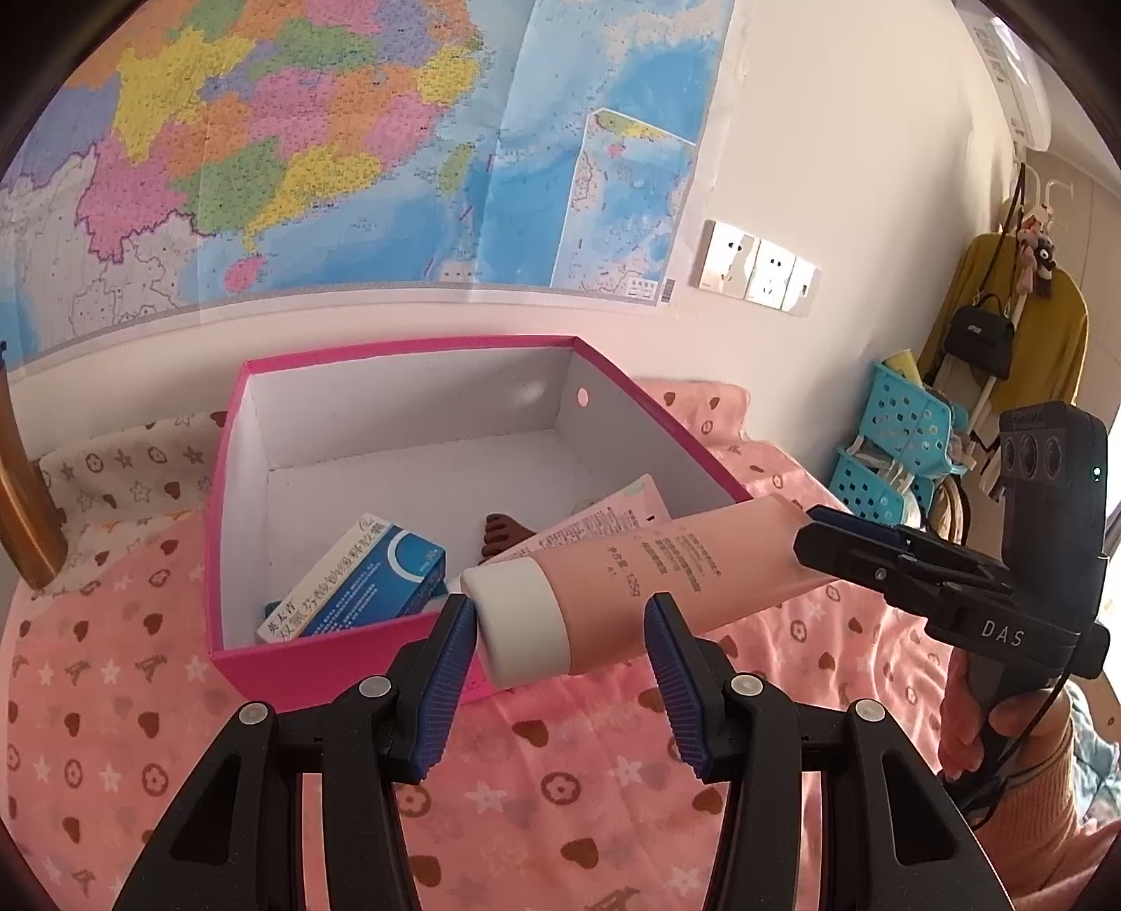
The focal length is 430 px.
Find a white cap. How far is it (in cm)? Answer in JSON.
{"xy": [523, 631], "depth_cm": 11.7}
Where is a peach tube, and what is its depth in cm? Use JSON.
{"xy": [562, 608], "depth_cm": 12.2}
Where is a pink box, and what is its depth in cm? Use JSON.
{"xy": [429, 434], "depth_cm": 38.0}
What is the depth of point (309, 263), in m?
0.264
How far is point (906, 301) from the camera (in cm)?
65.8
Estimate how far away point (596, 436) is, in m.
0.388
